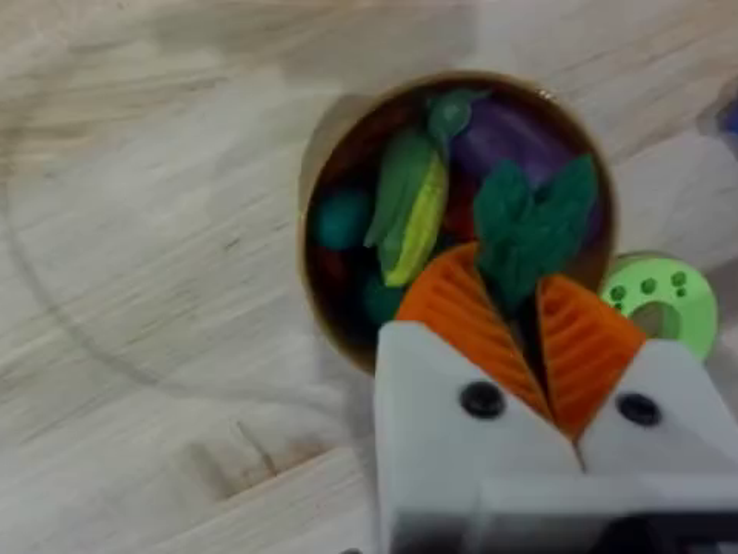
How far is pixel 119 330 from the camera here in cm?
31.9

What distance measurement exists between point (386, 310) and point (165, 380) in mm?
152

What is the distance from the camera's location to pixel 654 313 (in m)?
0.355

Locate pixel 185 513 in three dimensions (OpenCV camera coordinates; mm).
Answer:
(-111, 143, 336)

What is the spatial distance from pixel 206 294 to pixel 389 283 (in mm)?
131

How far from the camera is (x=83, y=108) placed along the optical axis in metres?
0.305

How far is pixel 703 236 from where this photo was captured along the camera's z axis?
0.357 meters

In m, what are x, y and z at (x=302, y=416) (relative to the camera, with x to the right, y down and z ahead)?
(-0.041, 0.084, 0.338)

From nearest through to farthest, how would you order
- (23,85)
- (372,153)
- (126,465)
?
(372,153) < (23,85) < (126,465)

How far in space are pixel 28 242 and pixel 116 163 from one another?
6.5 centimetres

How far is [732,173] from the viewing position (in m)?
0.355

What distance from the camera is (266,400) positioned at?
334 millimetres

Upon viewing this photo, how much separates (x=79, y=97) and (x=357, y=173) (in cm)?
16.5

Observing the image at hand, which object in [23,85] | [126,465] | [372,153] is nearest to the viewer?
[372,153]

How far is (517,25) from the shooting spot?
330mm

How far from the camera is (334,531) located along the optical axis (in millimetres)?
349

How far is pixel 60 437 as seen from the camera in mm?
321

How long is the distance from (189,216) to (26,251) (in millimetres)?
91

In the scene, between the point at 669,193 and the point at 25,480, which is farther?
the point at 669,193

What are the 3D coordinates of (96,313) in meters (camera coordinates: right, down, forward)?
(-0.156, 0.021, 0.317)

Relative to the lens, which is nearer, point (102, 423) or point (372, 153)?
point (372, 153)

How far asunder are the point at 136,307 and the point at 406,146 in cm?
18.2

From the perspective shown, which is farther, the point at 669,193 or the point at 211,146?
the point at 669,193
